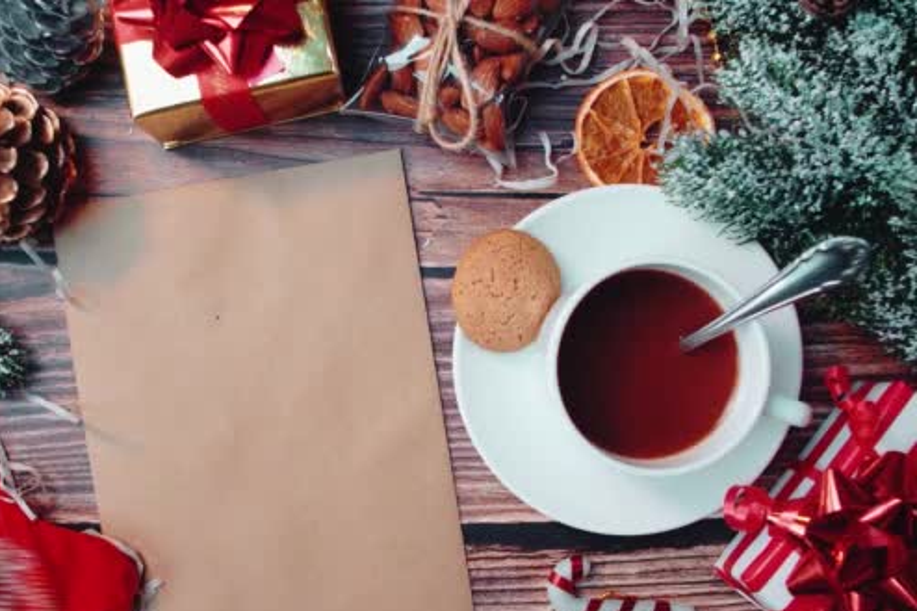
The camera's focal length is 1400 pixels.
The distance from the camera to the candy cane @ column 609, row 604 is 61.7 centimeters.
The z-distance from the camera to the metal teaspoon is 52.5 centimeters.
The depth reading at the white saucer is 59.7 centimeters.
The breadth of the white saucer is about 14.8 centimeters.
